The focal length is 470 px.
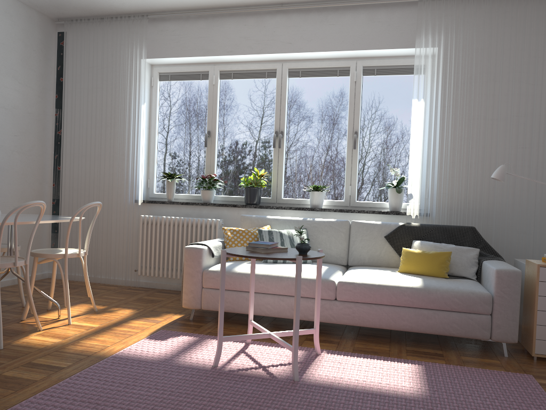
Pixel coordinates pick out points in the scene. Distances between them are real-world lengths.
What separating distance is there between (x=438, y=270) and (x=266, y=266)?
131 centimetres

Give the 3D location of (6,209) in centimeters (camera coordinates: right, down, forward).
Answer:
(-271, -4, 480)

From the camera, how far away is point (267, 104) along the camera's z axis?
4.99 metres

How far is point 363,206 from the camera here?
471cm

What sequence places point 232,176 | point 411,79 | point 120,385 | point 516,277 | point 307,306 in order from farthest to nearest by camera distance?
1. point 232,176
2. point 411,79
3. point 307,306
4. point 516,277
5. point 120,385

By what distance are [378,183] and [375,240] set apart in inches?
32.7

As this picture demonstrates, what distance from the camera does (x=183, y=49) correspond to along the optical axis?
495cm

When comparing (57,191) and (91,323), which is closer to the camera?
(91,323)

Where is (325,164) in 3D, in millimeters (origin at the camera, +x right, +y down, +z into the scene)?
(538, -497, 4840)

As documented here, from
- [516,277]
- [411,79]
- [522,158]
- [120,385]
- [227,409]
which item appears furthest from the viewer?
[411,79]

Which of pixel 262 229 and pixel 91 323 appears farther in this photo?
pixel 262 229

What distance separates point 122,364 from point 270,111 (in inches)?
122

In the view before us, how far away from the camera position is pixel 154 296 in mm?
4663

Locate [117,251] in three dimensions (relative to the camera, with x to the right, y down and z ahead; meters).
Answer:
(-1.68, 0.41, 5.10)

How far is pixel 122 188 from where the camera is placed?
16.6 feet

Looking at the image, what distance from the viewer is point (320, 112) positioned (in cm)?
485

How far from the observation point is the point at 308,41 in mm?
4607

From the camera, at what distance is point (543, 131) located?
4.01 m

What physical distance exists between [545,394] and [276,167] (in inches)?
124

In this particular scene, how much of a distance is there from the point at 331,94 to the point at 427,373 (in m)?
2.98

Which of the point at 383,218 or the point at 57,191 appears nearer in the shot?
the point at 383,218

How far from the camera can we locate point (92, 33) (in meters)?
5.13

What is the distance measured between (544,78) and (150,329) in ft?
12.5
